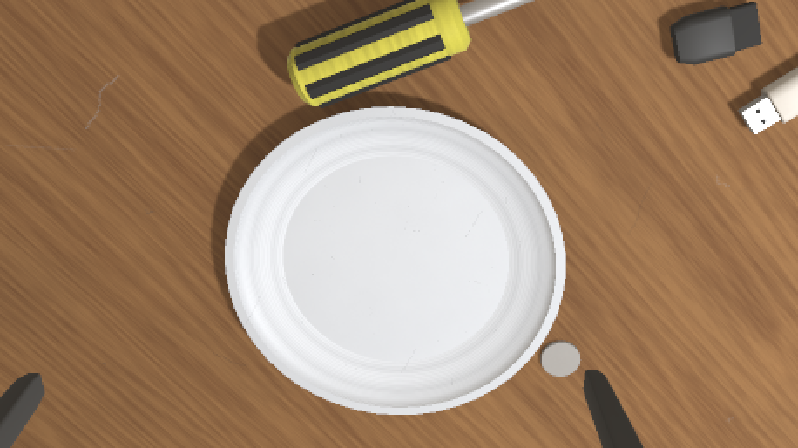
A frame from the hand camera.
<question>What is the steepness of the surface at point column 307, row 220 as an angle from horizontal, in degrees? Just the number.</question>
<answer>0</answer>
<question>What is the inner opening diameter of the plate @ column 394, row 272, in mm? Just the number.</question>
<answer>146</answer>
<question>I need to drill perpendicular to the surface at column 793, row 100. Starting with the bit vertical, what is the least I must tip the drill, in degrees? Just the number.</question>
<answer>1</answer>
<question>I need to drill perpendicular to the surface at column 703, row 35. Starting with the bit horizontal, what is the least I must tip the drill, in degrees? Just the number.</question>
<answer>90</answer>
